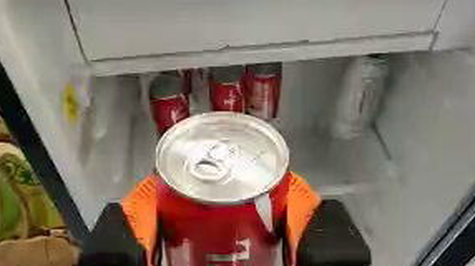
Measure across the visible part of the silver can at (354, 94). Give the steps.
Real span ≈ 6.0 cm
Opposite edges: (339, 90), (380, 102)
Span in pixels = √((380 - 339)² + (102 - 90)²) = 43 px
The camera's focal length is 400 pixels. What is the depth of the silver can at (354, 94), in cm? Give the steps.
Depth = focal length × real span / span in pixels = 400 × 6.0 / 43 = 55.8 cm
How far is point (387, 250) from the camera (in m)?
0.605
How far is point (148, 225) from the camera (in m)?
0.156
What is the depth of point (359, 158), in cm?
62.8
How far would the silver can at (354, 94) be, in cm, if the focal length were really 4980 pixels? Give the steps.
Depth = focal length × real span / span in pixels = 4980 × 6.0 / 43 = 694.9 cm
